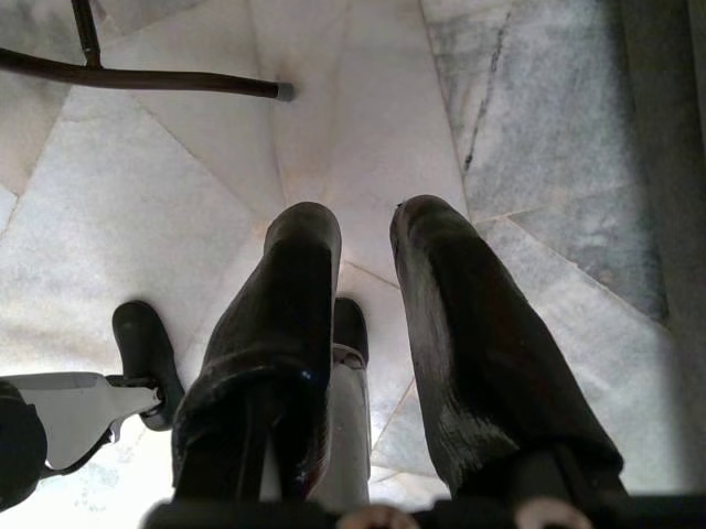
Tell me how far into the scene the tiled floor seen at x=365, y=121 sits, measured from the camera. Approximately 65.2 centimetres.
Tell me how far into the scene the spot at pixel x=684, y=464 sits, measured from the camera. Approximately 67.0 centimetres.
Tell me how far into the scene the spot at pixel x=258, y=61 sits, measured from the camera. Approximately 65.5 centimetres.
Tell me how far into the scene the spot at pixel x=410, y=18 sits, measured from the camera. Approximately 64.7 centimetres.
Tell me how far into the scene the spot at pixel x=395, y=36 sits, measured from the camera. Approximately 64.8 centimetres.
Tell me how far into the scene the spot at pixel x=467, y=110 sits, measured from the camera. Approximately 64.9 centimetres.
